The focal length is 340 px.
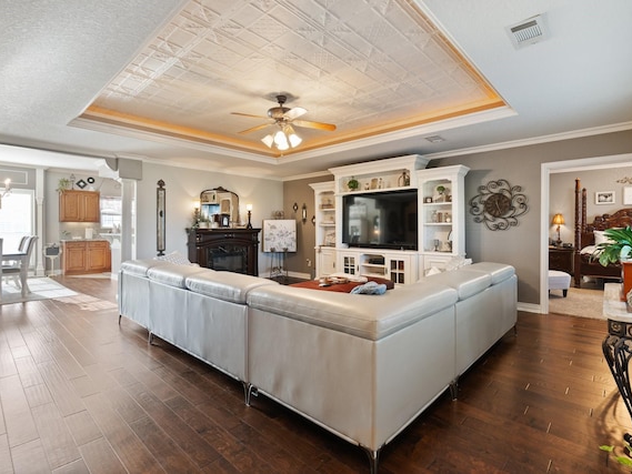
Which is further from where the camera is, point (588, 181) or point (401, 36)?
point (588, 181)

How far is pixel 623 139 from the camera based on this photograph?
431cm

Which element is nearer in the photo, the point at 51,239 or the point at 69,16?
the point at 69,16

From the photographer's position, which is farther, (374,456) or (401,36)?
(401,36)

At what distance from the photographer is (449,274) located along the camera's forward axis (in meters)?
2.83

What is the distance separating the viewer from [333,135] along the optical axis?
18.4 ft

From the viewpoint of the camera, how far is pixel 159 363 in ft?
9.99

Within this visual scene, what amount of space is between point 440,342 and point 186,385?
191 centimetres

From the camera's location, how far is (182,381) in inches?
106

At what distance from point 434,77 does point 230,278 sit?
2801mm

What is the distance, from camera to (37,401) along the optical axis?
2.39m

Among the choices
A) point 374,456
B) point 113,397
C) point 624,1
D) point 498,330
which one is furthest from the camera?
point 498,330

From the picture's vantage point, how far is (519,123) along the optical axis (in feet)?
13.9

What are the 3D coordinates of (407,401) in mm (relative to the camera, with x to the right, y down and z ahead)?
(504, 910, 1885)

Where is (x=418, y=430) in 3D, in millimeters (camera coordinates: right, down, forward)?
(617, 1168, 2057)

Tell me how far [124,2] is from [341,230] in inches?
202

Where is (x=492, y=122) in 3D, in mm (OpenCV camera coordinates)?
(2160, -1398, 4168)

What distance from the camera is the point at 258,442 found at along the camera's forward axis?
1.93 m

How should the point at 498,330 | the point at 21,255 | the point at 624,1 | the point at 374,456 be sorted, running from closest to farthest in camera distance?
the point at 374,456 → the point at 624,1 → the point at 498,330 → the point at 21,255

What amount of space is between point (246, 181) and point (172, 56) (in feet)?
15.9

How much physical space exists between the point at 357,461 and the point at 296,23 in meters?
2.87

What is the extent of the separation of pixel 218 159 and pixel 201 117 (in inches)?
62.1

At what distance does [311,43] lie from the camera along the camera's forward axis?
279 centimetres
